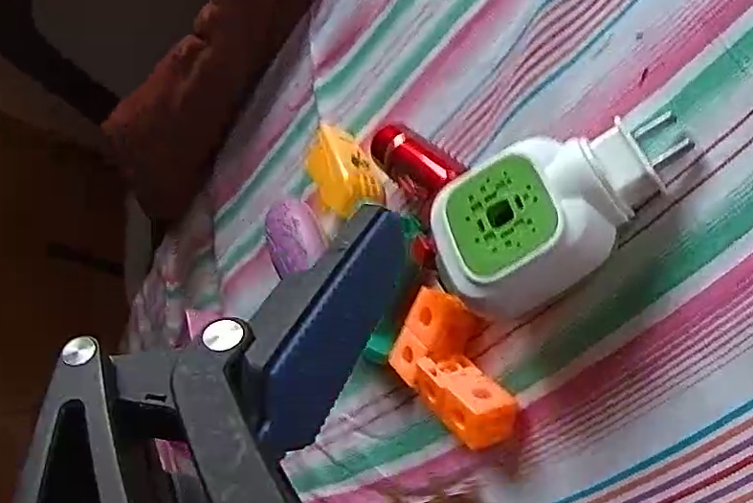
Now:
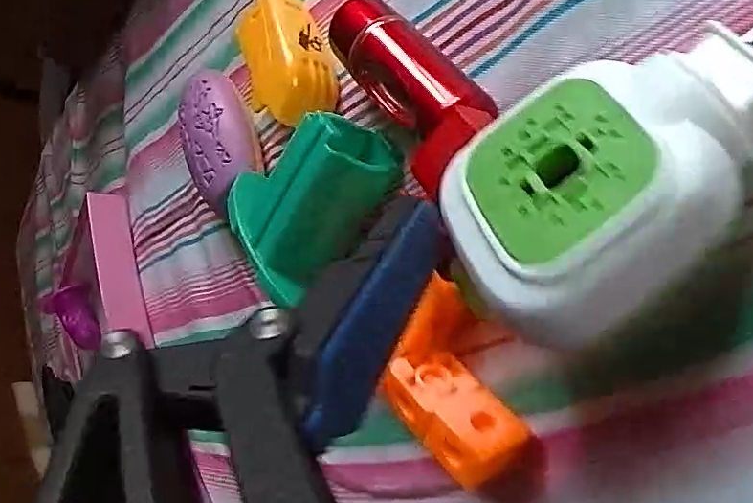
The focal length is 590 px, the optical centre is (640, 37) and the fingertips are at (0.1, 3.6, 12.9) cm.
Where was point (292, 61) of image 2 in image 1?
[348, 176]
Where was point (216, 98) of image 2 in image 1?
[294, 213]
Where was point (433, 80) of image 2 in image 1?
[439, 166]
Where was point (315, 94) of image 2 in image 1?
[365, 197]
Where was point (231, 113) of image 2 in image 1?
[305, 225]
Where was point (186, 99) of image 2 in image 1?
[270, 220]
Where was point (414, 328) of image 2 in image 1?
[429, 335]
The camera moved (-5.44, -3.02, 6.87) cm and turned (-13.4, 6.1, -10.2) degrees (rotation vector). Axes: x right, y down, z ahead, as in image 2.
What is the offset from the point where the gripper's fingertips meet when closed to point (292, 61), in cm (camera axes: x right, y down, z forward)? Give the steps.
In image 1: (348, 176)
Lens distortion: too large to triangulate
Depth by eye ≈ 18.5 cm
Right of the camera ≈ -12.5 cm
Down from the camera ≈ 0.9 cm
Offset = (right, down, depth) - fingertips = (-12.5, 0.9, 18.5) - (0.1, 3.6, 12.9) = (-12.6, -2.7, 5.6) cm
Is that point where the fingertips would close? no
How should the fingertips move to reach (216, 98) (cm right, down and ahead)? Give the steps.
In image 1: (294, 213)
Lens distortion: too large to triangulate
Depth by eye ≈ 20.6 cm
Right of the camera ≈ -18.3 cm
Down from the camera ≈ 2.6 cm
Offset = (right, down, depth) - fingertips = (-18.3, 2.6, 20.6) - (0.1, 3.6, 12.9) = (-18.4, -1.0, 7.7) cm
Is that point where the fingertips would close? no
